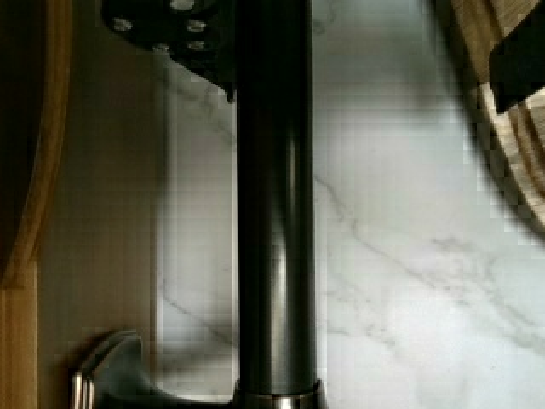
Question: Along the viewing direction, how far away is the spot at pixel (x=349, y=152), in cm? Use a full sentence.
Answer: The distance between the lens and the spot at pixel (x=349, y=152) is 22.3 cm.

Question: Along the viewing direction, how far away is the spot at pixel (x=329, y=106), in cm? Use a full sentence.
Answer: The distance between the lens and the spot at pixel (x=329, y=106) is 22.4 cm.

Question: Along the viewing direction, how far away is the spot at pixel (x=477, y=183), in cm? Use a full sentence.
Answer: The distance between the lens and the spot at pixel (x=477, y=183) is 22.0 cm.

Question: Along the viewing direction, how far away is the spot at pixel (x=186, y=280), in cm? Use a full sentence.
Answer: The distance between the lens and the spot at pixel (x=186, y=280) is 22.6 cm.

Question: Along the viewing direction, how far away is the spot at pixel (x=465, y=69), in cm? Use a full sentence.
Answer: The distance between the lens and the spot at pixel (x=465, y=69) is 21.0 cm.

